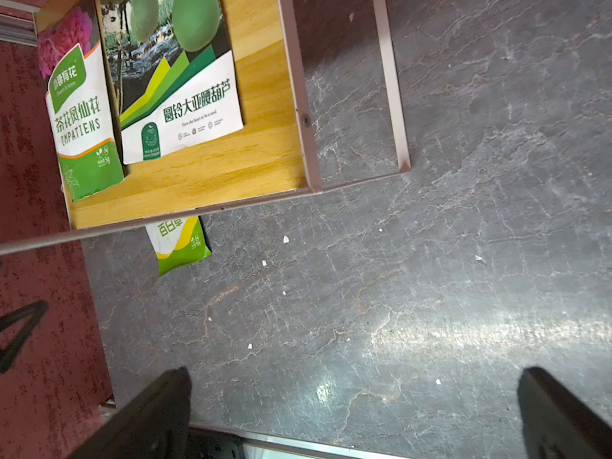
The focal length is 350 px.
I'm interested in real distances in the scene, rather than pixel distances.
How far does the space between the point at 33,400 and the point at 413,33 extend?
0.845 meters

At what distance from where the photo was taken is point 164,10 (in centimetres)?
23.7

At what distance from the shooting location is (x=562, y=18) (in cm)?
22.8

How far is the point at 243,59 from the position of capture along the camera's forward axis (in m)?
0.207

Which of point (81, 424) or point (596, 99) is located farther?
point (81, 424)

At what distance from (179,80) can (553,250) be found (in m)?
0.306

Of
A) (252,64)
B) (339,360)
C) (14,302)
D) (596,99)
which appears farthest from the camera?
(14,302)

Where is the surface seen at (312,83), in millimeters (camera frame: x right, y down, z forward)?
(9, -148, 368)

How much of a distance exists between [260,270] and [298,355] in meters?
0.108

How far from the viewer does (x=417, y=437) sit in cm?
37.1

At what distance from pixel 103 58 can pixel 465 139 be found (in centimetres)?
30.9

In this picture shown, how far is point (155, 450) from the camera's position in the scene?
9.3 cm

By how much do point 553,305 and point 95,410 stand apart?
852 millimetres

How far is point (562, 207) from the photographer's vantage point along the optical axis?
253 millimetres

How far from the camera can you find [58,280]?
768 millimetres

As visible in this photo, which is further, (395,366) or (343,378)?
(343,378)

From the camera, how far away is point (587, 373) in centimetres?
26.6

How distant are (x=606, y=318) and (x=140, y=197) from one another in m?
0.374

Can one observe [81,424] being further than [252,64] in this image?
Yes

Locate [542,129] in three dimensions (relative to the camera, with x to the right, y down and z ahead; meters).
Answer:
(0.188, -0.074, 0.250)

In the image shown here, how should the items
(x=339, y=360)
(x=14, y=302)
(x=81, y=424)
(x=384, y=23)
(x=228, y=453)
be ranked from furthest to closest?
(x=81, y=424) → (x=14, y=302) → (x=228, y=453) → (x=339, y=360) → (x=384, y=23)

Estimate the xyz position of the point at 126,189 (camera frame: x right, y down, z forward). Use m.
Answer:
(-0.144, -0.032, 0.304)

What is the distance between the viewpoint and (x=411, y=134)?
31.4cm
